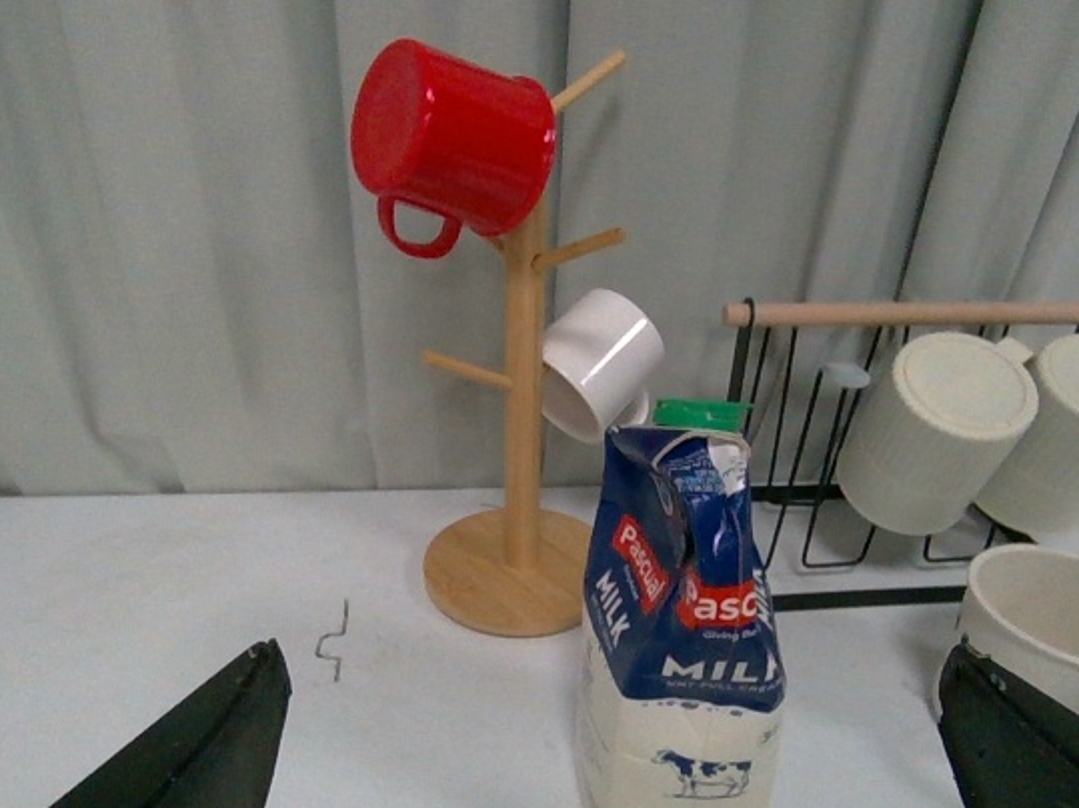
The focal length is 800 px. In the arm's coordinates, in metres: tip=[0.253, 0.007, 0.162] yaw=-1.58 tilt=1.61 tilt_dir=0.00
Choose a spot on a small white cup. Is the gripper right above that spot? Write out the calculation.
Small white cup: pixel (937, 425)
Going straight down, the gripper lands: below the picture
Offset right in the picture ~ 0.204 m
Offset up in the picture ~ 0.293 m
Picture right, in the arm's axes = (cos(yaw), sin(yaw)) = (cos(-1.58), sin(-1.58)) = (-0.009, -1.000)
Picture up, in the arm's axes = (-sin(yaw), cos(yaw)) = (1.000, -0.009)
Move = offset right * picture right + offset up * picture up = 0.204 * (-0.009, -1.000) + 0.293 * (1.000, -0.009) = (0.291, -0.207) m
Target = tip + move = (0.253, 0.007) + (0.291, -0.207) = (0.544, -0.200) m
Length of the move = sqrt(0.291**2 + (-0.207)**2) = 0.357 m
Lined up (within 0.02 m)? 0.357 >= 0.02, so no
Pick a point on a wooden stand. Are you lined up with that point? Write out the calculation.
Wooden stand: pixel (501, 569)
Going straight down, the gripper lands: below the picture
Offset right in the picture ~ -0.017 m
Offset up in the picture ~ 0.347 m
Picture right, in the arm's axes = (cos(yaw), sin(yaw)) = (cos(-1.58), sin(-1.58)) = (-0.009, -1.000)
Picture up, in the arm's axes = (-sin(yaw), cos(yaw)) = (1.000, -0.009)
Move = offset right * picture right + offset up * picture up = -0.017 * (-0.009, -1.000) + 0.347 * (1.000, -0.009) = (0.347, 0.014) m
Target = tip + move = (0.253, 0.007) + (0.347, 0.014) = (0.600, 0.021) m
Length of the move = sqrt(0.347**2 + 0.014**2) = 0.347 m
Lined up (within 0.02 m)? 0.347 >= 0.02, so no
